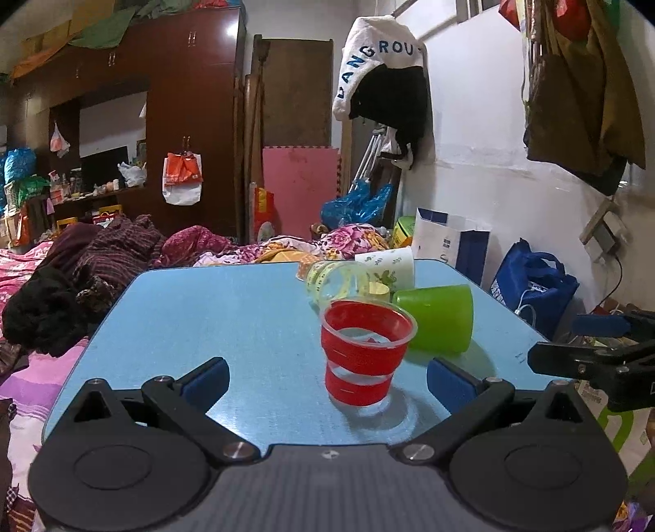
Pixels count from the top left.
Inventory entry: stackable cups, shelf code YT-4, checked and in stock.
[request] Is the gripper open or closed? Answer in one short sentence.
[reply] The gripper is open.
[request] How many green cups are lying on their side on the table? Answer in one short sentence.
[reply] There is one green cup lying on its side.
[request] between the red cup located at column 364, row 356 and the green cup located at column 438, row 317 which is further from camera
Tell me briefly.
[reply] The green cup is farther.
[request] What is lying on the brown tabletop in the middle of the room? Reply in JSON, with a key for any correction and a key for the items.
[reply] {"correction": "The tabletop is light blue, not brown.", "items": "several cups"}
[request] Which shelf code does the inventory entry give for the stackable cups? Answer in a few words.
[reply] Shelf code YT-4
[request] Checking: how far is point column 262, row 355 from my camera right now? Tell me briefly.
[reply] Roughly 304 mm from the viewpoint.
